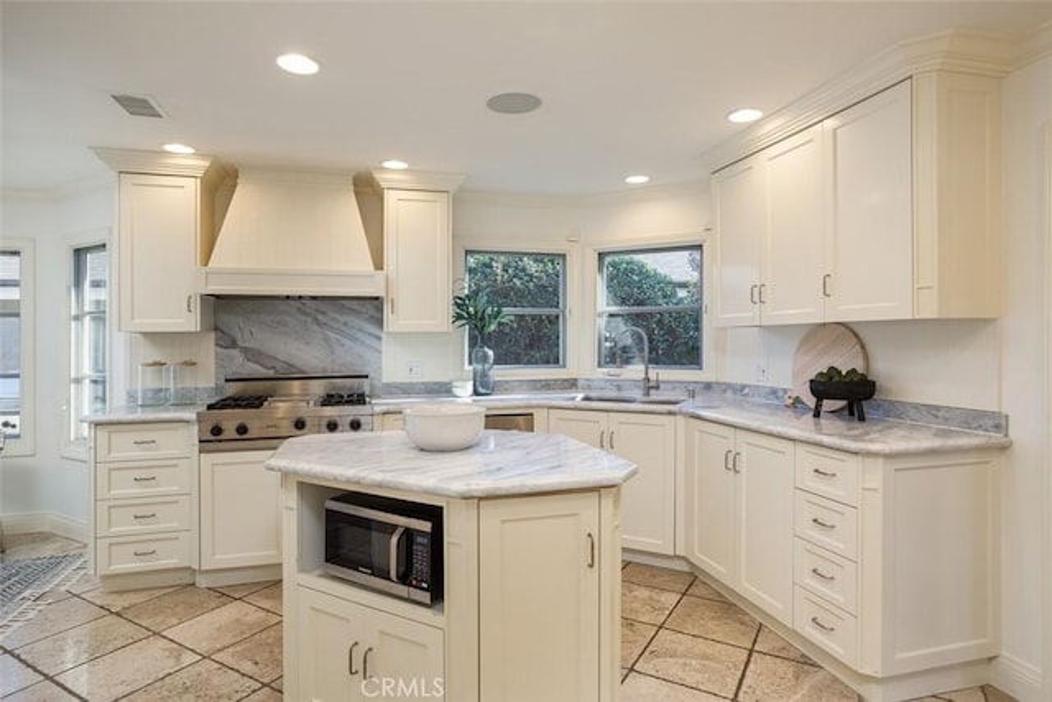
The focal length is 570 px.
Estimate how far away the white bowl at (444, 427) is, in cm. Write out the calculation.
Edge pixels: (404, 427), (484, 427)
Real size: about 28.9 cm
Size in pixels = 484 - 404 = 80 px
Depth = focal length * real size / size in pixels = 570 * 28.9 / 80 = 205.9 cm
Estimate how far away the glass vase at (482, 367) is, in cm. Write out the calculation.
Edge pixels: (483, 344), (483, 396)
Real size: about 36.4 cm
Size in pixels = 396 - 344 = 52 px
Depth = focal length * real size / size in pixels = 570 * 36.4 / 52 = 399.0 cm
